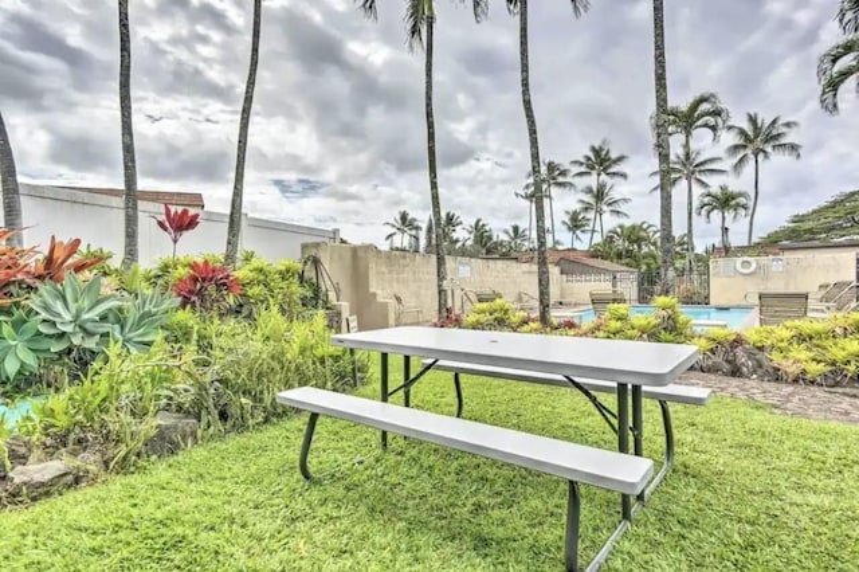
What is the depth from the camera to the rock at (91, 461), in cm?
256.4
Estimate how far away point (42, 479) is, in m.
2.359
